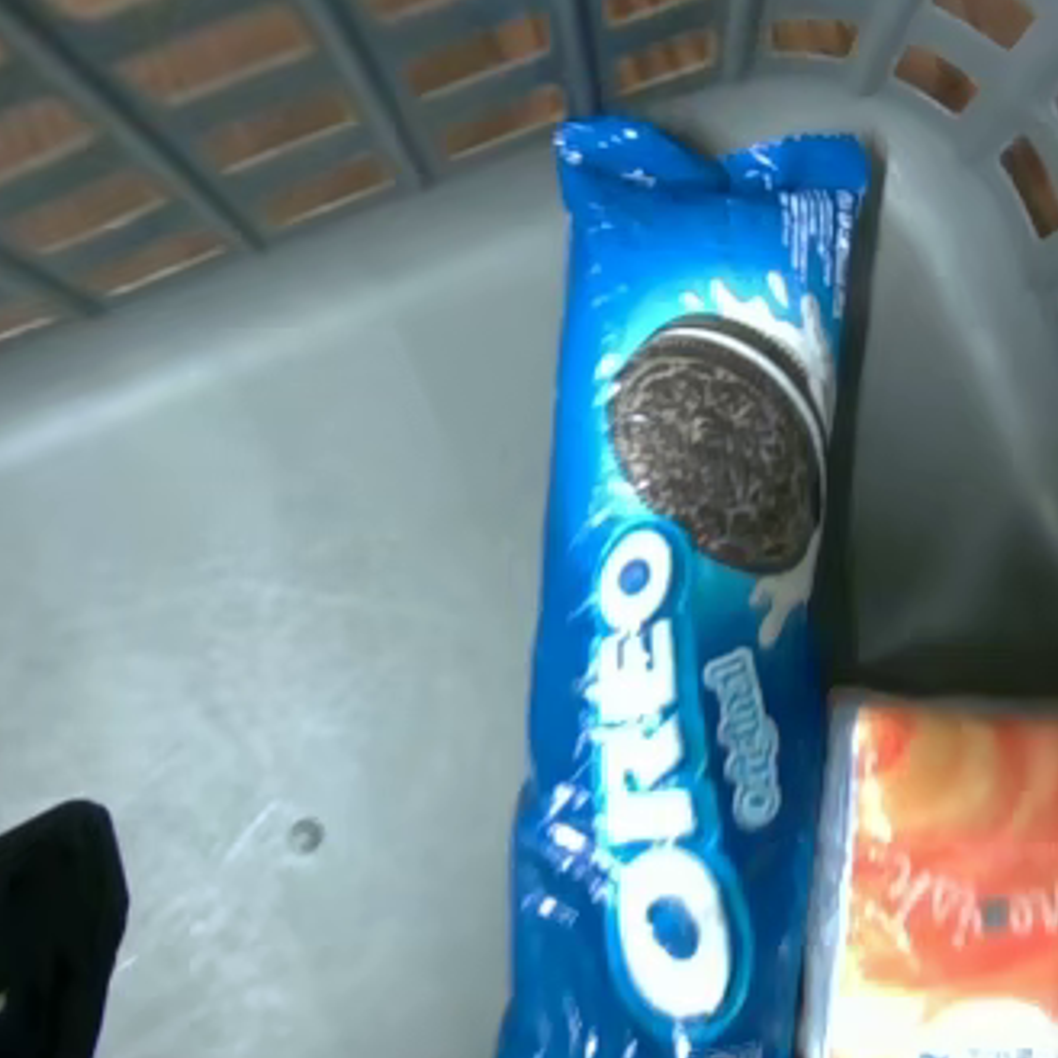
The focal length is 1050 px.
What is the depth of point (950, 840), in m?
0.181
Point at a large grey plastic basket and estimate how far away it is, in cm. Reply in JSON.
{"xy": [120, 564], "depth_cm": 22.0}
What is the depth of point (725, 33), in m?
0.190
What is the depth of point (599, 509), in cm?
19.2
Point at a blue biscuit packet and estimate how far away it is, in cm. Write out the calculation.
Location: (660, 853)
Edges: (540, 594), (807, 612)
Apparent size = sqrt((807 - 540)^2 + (612 - 594)^2) = 268 px
Physical size ≈ 5.0 cm
Distance = focal length * physical size / apparent size = 1050 * 5.0 / 268 = 19.6 cm
